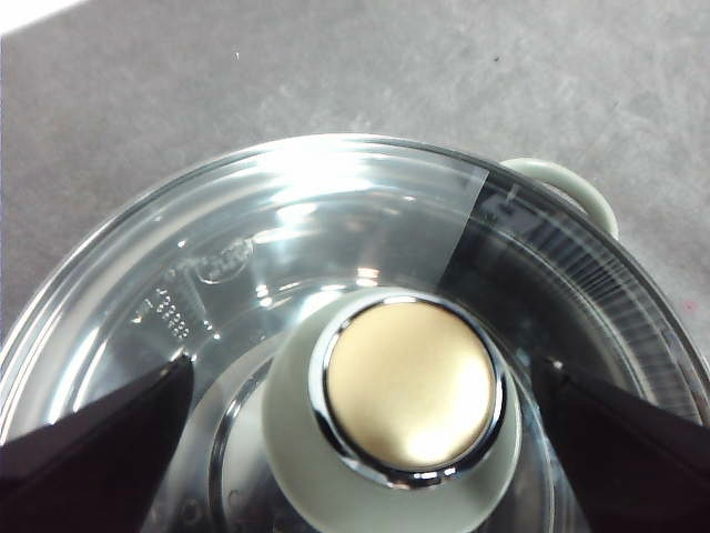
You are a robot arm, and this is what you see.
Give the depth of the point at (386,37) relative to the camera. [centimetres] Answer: 45.9 cm
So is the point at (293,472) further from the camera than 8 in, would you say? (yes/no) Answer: No
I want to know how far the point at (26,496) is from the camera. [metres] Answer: 0.074 m
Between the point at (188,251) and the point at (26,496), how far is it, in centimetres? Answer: 13.0 cm
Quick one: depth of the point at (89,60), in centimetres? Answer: 41.3 cm
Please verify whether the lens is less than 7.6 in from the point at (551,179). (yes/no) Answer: No
